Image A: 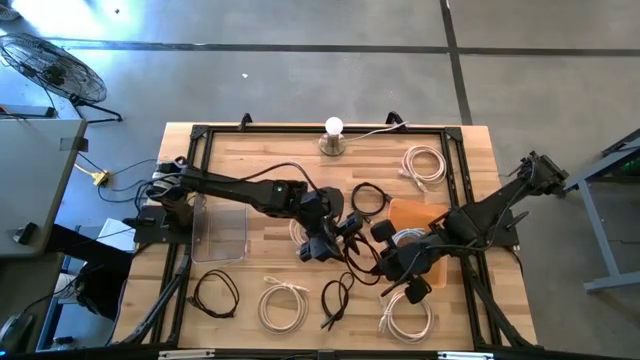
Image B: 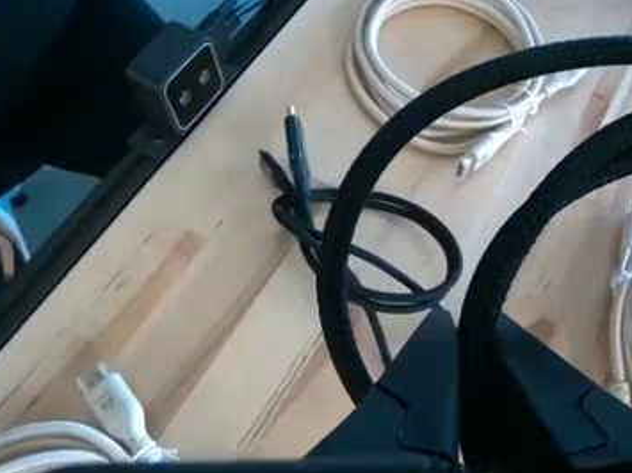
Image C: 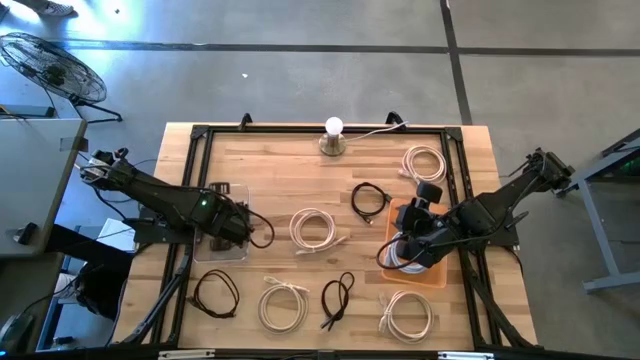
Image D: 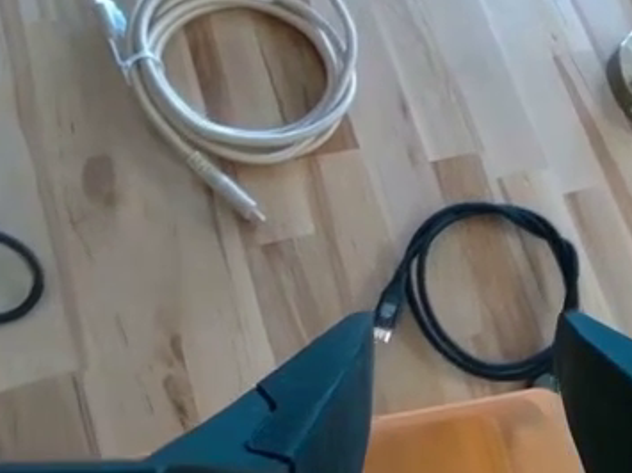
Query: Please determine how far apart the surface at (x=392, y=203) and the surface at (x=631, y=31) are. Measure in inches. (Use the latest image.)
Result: 11.1 inches.
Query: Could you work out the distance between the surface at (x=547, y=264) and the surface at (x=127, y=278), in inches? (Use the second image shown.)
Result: 9.9 inches.
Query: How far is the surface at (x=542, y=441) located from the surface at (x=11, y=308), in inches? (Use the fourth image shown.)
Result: 11.8 inches.
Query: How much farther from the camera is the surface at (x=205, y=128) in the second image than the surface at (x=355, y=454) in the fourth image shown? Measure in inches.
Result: 11.7 inches.
